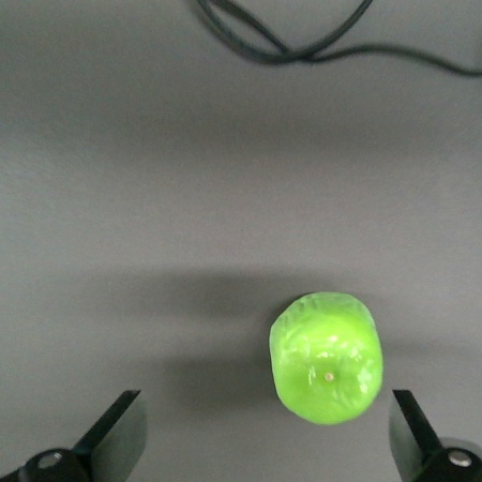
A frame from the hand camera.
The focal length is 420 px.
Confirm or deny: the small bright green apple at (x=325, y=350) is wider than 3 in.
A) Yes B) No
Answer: B
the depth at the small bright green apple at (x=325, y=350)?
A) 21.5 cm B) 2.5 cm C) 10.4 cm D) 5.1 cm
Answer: A
